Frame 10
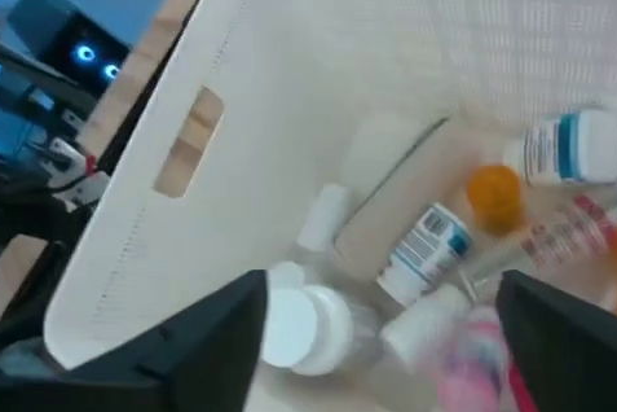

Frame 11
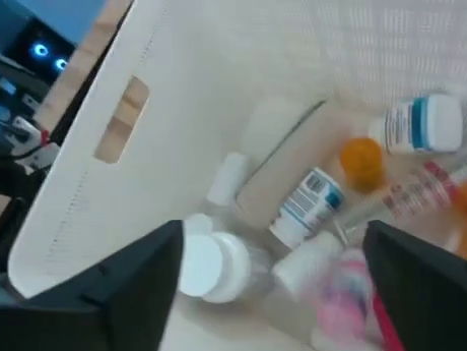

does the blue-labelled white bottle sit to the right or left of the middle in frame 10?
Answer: right
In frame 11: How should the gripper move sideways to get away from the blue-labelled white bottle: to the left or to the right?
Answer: left
